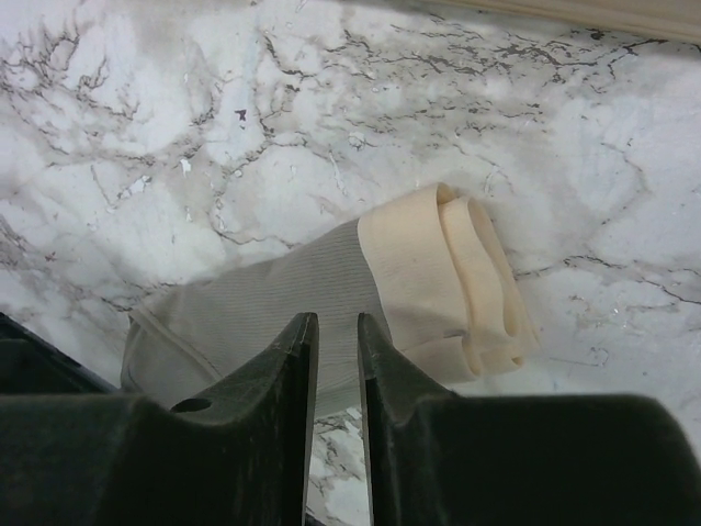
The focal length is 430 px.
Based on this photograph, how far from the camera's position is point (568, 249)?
159mm

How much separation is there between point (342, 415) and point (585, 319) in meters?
0.127

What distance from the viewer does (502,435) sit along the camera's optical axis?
3.2 centimetres

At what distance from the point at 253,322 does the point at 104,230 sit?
130mm

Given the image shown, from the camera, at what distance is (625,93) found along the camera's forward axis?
0.460ft

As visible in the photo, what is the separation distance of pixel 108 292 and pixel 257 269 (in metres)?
0.132

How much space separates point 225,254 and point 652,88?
19.8 centimetres

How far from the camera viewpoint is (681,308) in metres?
0.148

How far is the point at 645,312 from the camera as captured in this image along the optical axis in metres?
0.153

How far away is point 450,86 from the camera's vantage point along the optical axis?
0.536 ft

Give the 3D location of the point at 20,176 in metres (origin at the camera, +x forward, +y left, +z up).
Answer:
(0.297, 0.229, 0.060)

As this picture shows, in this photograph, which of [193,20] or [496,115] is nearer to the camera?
[496,115]

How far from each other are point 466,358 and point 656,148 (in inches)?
3.71

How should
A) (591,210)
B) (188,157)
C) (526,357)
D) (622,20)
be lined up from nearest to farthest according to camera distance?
(622,20) → (591,210) → (526,357) → (188,157)

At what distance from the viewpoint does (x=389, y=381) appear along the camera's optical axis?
0.281 ft

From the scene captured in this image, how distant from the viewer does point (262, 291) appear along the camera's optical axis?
0.216 metres

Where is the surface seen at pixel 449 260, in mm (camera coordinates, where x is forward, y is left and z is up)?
(150, -34, 1)

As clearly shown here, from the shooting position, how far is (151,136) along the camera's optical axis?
0.235m

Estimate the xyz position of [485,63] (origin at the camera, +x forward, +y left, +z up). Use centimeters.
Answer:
(15.6, -4.9, 7.3)

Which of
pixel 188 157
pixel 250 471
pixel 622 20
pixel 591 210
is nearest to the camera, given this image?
pixel 250 471

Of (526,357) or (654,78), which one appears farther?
(526,357)

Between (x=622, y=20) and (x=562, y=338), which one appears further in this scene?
(x=562, y=338)

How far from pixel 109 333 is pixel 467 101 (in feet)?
0.899
